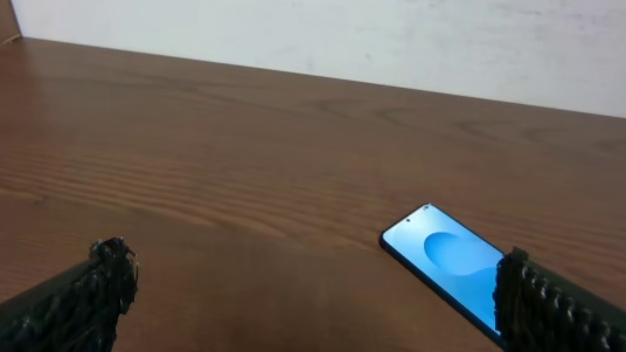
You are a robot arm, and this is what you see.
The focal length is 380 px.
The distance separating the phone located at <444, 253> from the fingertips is 10 in.
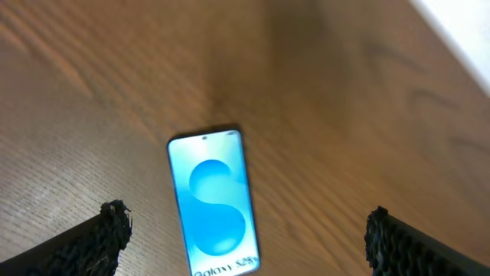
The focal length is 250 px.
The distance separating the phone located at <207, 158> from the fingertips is 6 in.
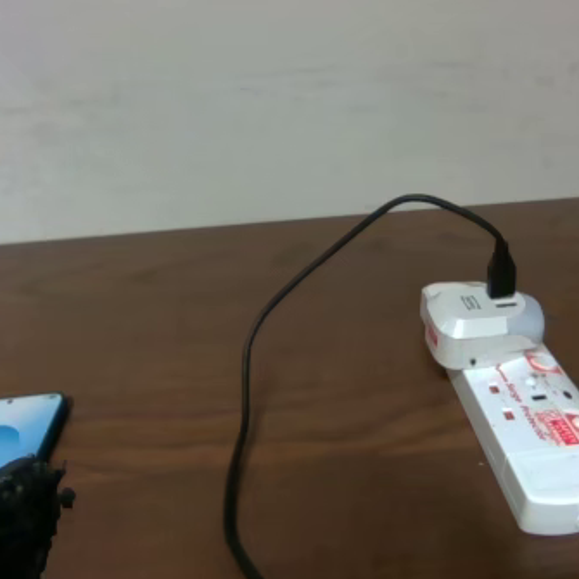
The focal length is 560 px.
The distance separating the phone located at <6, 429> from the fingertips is 12 in.
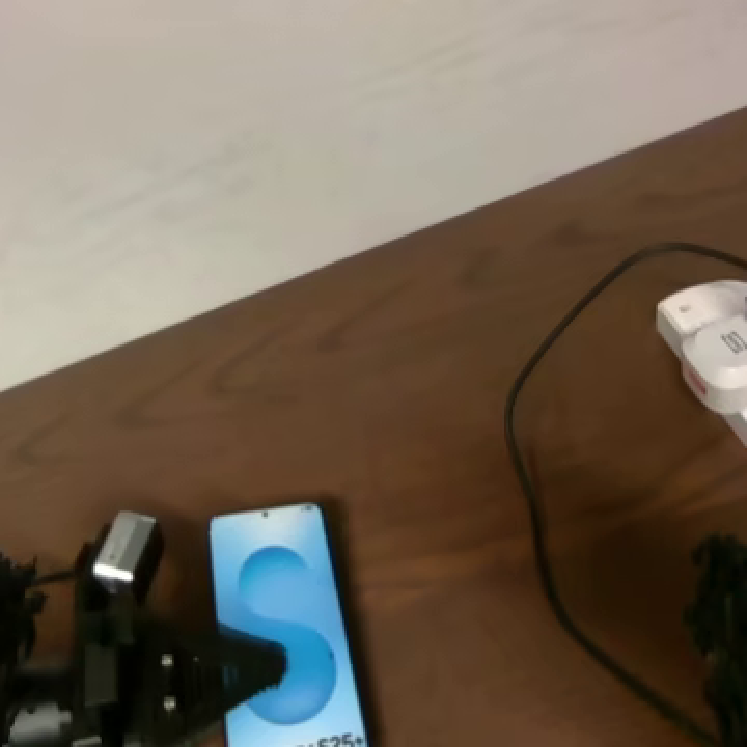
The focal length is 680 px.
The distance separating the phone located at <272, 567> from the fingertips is 13 in.
